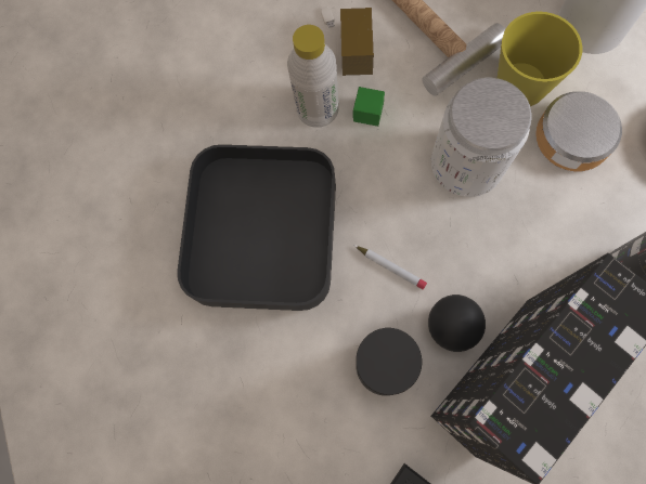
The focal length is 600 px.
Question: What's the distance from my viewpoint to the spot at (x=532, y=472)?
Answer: Depth: 38.9 cm.

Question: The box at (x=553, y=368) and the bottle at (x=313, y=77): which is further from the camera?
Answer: The bottle is the more distant one.

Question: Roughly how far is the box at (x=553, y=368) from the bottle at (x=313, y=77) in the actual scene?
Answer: The distance is about 35.2 cm.

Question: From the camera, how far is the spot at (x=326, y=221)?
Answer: 66.0 cm from the camera.

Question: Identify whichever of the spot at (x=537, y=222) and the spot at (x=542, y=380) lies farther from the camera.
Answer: The spot at (x=537, y=222) is farther.

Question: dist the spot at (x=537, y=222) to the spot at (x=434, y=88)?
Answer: 19.0 cm or so.

